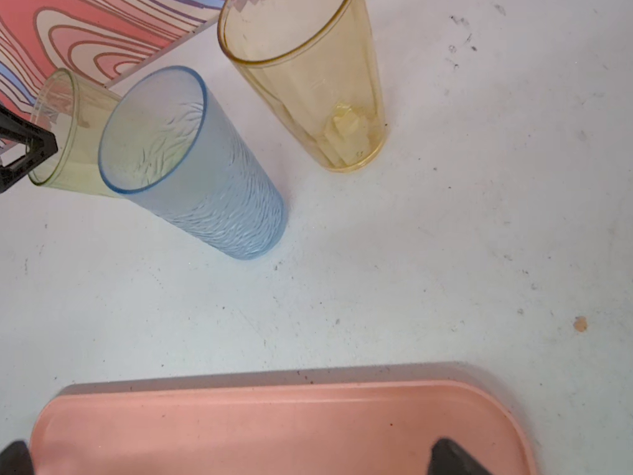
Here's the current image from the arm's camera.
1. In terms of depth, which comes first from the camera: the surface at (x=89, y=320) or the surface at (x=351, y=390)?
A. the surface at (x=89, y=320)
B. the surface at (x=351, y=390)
B. the surface at (x=351, y=390)
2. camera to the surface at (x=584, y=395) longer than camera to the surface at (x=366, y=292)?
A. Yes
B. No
B. No
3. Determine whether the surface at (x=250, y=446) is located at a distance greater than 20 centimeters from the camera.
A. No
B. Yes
B. Yes
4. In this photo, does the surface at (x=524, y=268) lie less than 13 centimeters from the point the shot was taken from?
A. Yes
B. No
B. No
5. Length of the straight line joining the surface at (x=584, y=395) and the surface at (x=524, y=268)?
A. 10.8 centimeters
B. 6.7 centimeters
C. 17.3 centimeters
B. 6.7 centimeters
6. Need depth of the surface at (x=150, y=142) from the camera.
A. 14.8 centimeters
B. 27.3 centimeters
B. 27.3 centimeters
